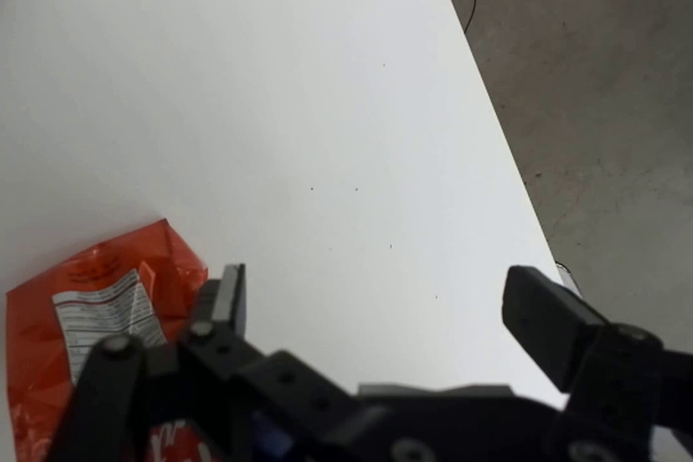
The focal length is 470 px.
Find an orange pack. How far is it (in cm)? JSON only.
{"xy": [121, 288], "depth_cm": 25.2}
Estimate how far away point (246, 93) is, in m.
0.290
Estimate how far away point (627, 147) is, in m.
1.773
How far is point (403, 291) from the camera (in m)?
0.359
